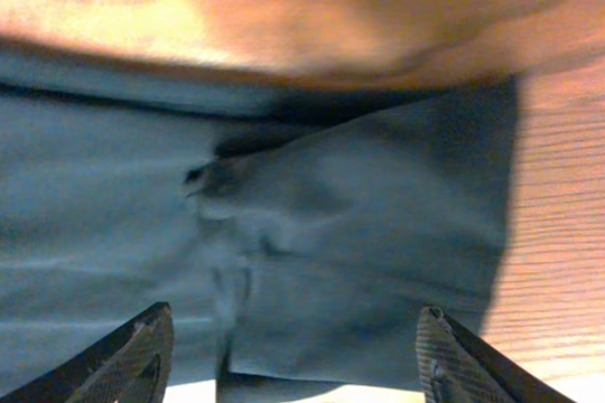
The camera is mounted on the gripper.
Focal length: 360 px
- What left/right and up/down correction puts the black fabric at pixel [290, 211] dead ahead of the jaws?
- Move 0.2 centimetres left and 0.3 centimetres up.
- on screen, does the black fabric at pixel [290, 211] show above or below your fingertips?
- The black fabric at pixel [290, 211] appears above the fingertips in the frame.
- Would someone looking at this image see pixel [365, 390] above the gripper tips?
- No.
